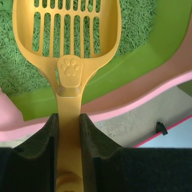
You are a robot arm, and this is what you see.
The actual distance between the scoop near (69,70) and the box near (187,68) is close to 16.2 cm.
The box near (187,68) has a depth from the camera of 22.6 cm.
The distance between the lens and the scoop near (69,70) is 12.9 cm.
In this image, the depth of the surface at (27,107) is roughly 27.0 cm.
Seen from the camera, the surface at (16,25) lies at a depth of 14.6 cm.
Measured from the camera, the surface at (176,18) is 27.3 cm away.
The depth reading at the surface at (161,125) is 47.8 cm.
